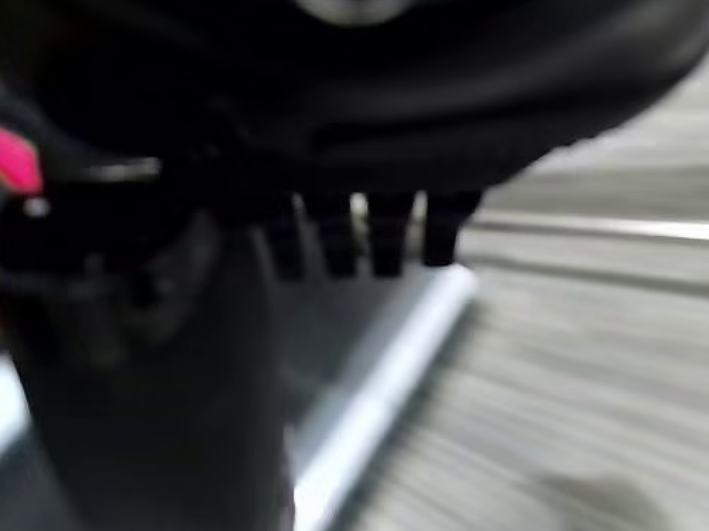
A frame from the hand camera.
1. Which is closer to the camera if you compare pixel (619, 273) and pixel (486, 499)?
pixel (486, 499)
2. Which is closer to the camera if you compare pixel (332, 116) and pixel (117, 454)?
pixel (332, 116)
3. What's the depth of pixel (106, 280) in this frame in cm? Leave out the unit.
6
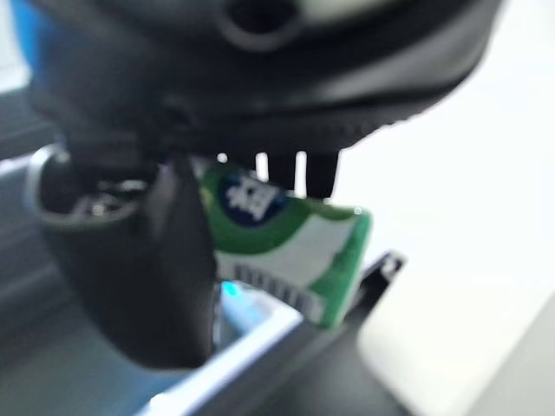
4. Which is closer to the camera if you compare pixel (167, 243) and pixel (233, 204)?
pixel (167, 243)
5. Which is closer to the camera if you compare pixel (142, 367) and pixel (60, 178)?
pixel (60, 178)
6. What's the depth of pixel (127, 67) in this frame in cm? Leave out the unit.
5
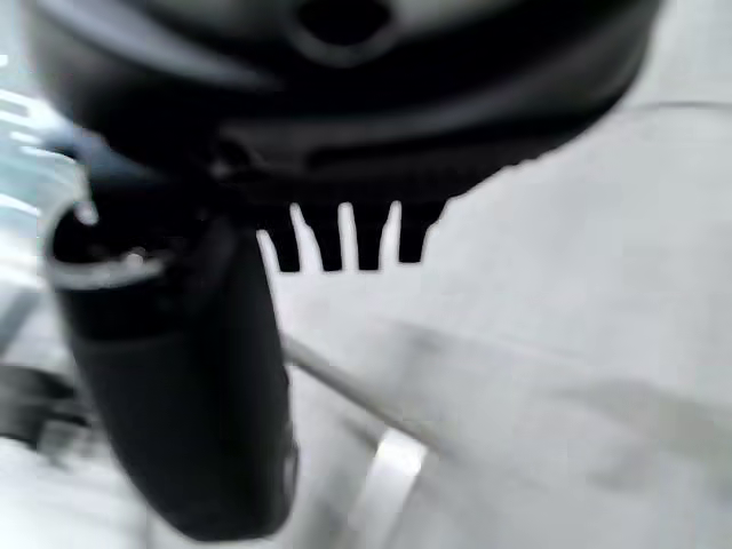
7. Which is closer to the camera if you compare pixel (580, 476) and pixel (292, 200)?
pixel (292, 200)
8. What's the depth of pixel (244, 279) in this frame in cm? Leave out the unit.
8
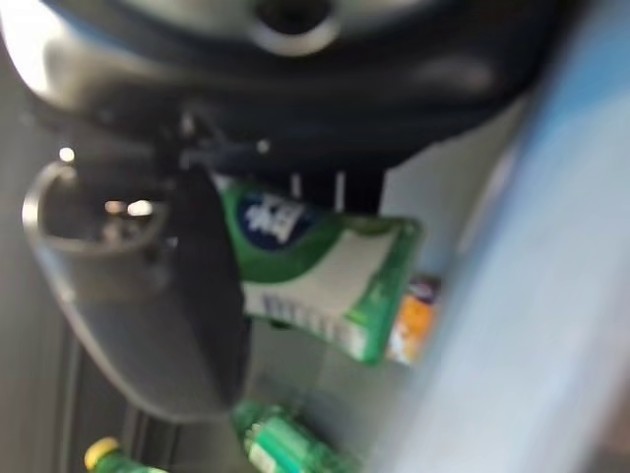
9. Which is closer to the camera if you compare pixel (267, 235) and pixel (450, 119)?
pixel (450, 119)
10. What's the depth of pixel (495, 245) in this frame in cm? Leave out the unit.
10
